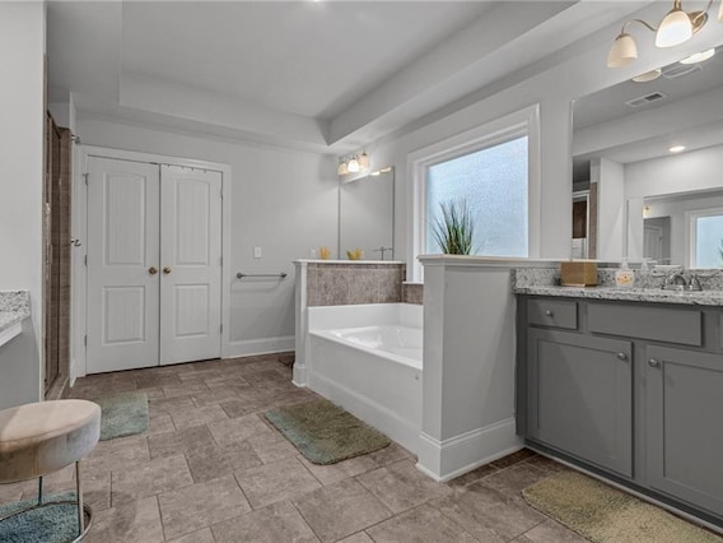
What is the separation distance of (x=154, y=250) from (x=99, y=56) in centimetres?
181

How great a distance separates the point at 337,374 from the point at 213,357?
2.00 meters

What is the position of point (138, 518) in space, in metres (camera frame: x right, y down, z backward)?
(-0.88, 0.97, -1.61)

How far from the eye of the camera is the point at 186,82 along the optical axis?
374 centimetres

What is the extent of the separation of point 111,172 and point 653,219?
4.31m

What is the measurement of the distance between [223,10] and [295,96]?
1303mm

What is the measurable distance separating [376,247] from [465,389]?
8.55ft

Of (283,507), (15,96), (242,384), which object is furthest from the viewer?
(242,384)

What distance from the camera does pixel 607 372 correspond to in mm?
1794

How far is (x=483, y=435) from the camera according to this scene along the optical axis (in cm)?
204

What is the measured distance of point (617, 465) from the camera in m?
1.74

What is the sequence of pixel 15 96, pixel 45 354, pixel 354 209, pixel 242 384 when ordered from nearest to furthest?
pixel 15 96
pixel 45 354
pixel 242 384
pixel 354 209

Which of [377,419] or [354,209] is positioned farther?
[354,209]

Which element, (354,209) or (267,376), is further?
(354,209)

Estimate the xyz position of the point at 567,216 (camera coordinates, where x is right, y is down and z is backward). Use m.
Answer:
(1.29, -0.35, -2.54)

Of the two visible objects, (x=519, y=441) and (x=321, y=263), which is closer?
(x=519, y=441)

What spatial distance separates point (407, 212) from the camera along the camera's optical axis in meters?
3.99

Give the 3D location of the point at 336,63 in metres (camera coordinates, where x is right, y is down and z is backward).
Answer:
(-0.20, -1.71, -3.34)

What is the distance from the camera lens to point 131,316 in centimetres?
393

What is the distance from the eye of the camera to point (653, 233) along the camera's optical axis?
214 cm

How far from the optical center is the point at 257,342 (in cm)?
458

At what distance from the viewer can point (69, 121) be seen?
130 inches

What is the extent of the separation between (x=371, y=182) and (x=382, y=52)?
5.08ft
